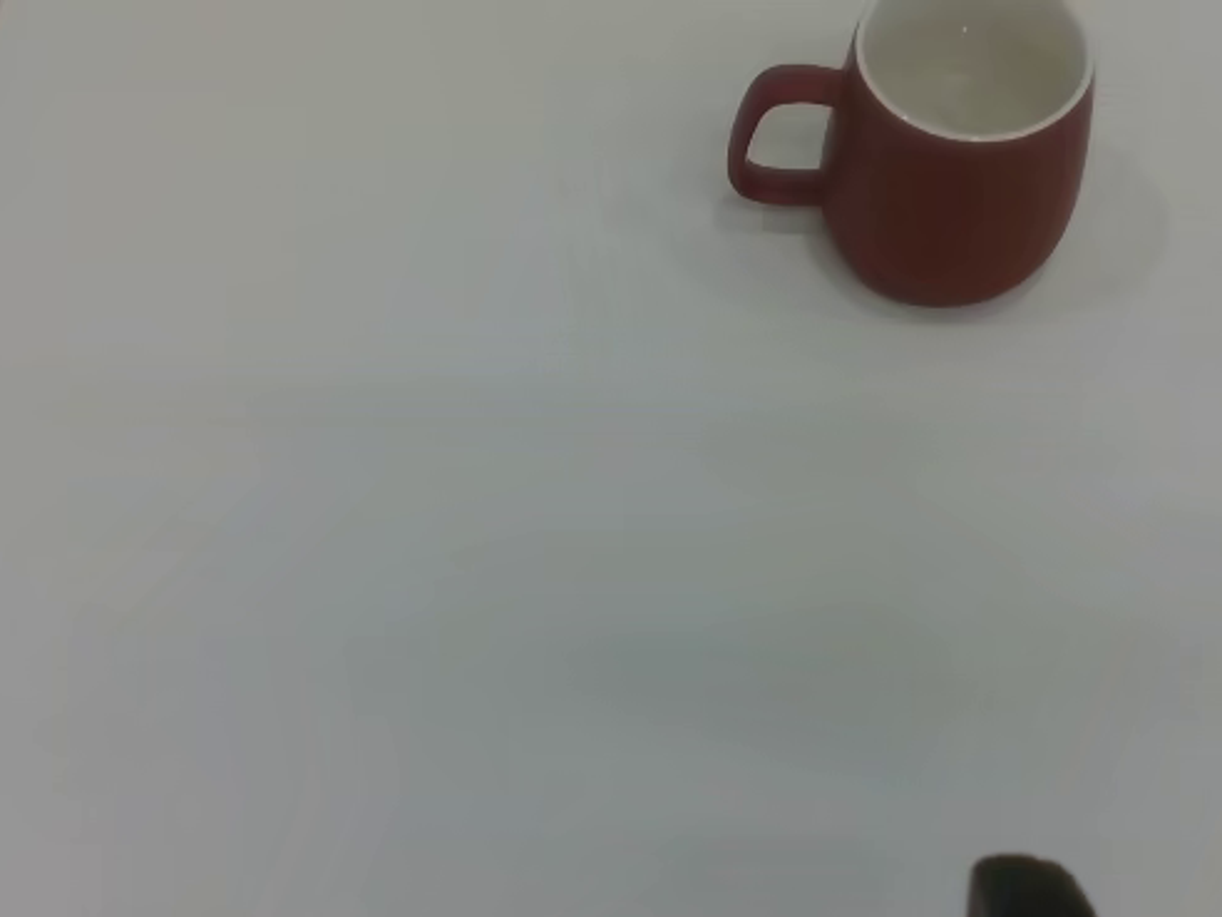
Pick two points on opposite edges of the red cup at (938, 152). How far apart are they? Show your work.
True size: about 12.5 cm
Edge pixels: (728, 152), (1084, 152)
Apparent size = 1084 - 728 = 356 px
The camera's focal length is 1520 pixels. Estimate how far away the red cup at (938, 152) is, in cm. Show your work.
Distance from the camera = focal length * true size / apparent size = 1520 * 12.5 / 356 = 53.4 cm
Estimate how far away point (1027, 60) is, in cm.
51.9
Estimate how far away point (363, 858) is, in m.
0.481
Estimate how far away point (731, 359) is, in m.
0.561
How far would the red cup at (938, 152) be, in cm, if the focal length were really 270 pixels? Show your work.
Distance from the camera = focal length * true size / apparent size = 270 * 12.5 / 356 = 9.5 cm
